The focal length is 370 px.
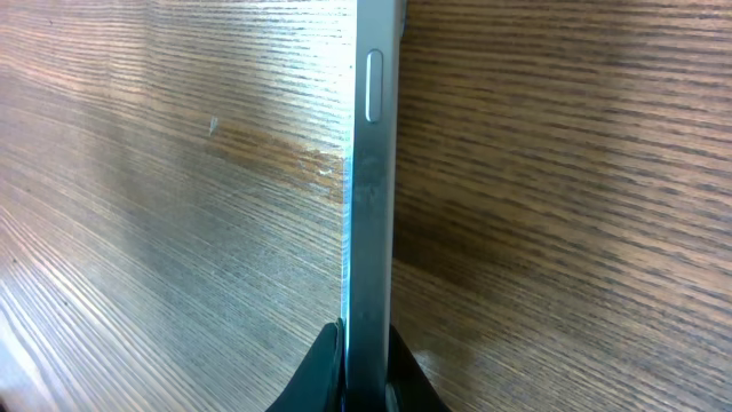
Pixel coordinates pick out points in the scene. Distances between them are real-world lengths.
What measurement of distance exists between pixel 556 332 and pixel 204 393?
0.575 ft

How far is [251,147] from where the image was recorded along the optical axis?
0.158 meters

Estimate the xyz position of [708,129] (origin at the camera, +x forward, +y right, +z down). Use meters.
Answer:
(0.082, 0.077, -0.017)

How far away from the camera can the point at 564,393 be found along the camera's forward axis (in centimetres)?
10.2

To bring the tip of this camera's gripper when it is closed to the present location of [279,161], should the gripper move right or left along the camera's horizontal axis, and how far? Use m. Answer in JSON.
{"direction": "left", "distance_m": 0.033}

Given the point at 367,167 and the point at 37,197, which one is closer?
the point at 367,167

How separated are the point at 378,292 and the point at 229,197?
120mm

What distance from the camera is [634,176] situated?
9.0 cm

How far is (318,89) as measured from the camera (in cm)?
13.7

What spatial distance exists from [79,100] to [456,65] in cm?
25.1

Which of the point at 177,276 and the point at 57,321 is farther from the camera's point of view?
the point at 57,321

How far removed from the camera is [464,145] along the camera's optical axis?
4.33 inches

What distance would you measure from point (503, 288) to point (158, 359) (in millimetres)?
203

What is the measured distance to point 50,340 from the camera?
30.3 centimetres

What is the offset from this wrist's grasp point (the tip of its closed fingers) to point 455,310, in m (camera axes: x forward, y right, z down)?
(0.021, 0.029, -0.002)

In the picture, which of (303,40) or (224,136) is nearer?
(303,40)

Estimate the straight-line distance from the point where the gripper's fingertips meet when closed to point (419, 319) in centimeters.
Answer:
3.4

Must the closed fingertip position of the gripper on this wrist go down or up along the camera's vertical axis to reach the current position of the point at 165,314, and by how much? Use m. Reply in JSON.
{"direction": "down", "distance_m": 0.026}

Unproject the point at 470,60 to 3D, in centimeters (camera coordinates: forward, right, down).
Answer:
(10.7, 3.1, -4.2)

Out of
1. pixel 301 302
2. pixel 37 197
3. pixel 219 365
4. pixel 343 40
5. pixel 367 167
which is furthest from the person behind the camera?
pixel 37 197

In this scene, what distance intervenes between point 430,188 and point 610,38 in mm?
59

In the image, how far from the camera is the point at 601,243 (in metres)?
0.094

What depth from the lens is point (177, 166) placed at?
0.187m

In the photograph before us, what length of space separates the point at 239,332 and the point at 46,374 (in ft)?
0.888

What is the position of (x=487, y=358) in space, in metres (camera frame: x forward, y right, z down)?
(0.112, 0.038, 0.047)

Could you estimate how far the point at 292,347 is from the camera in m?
0.156

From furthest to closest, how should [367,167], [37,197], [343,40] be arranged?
1. [37,197]
2. [343,40]
3. [367,167]
